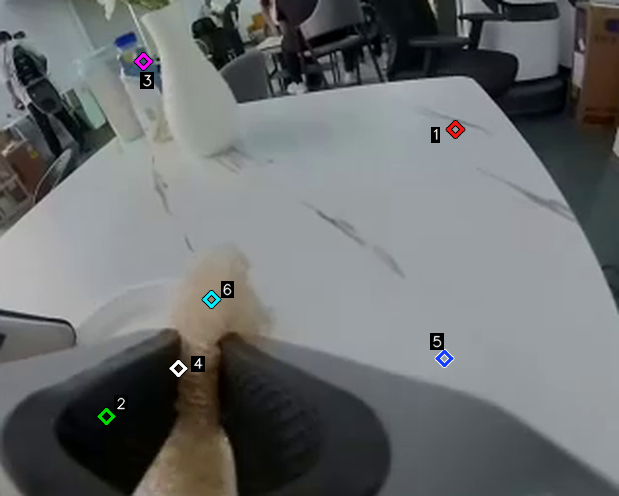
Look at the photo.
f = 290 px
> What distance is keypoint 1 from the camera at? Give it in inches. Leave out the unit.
13.1
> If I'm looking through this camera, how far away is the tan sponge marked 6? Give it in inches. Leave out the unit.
3.3
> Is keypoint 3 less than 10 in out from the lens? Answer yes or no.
No
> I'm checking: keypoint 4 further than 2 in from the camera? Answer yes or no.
Yes
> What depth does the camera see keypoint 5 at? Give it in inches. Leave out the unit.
6.9
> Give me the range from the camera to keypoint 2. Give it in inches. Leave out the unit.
2.1
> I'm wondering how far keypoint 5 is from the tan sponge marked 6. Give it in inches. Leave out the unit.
5.8
